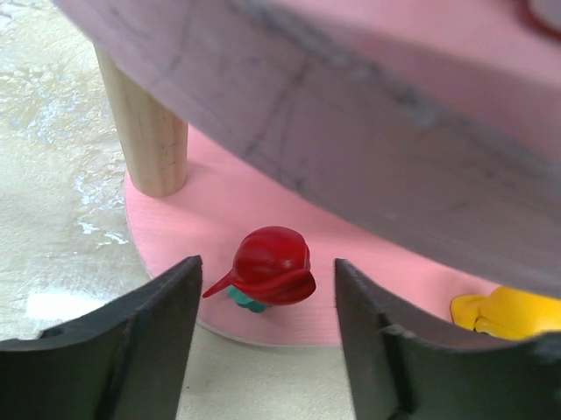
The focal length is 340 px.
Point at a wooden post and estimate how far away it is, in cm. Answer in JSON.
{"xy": [152, 135], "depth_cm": 13.2}
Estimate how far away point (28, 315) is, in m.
0.17
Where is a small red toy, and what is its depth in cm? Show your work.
Position in the image: (269, 271)
Opposite edges: (257, 302), (266, 227)
Apparent size = √((266 - 257)² + (302 - 227)²) = 76 px
Physical size ≈ 3.0 cm
Distance from the camera = focal length · physical size / apparent size = 340 · 3.0 / 76 = 13.4 cm
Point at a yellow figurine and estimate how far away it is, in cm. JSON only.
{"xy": [511, 314], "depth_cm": 16.4}
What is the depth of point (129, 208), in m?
0.17
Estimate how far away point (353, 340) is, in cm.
11.6
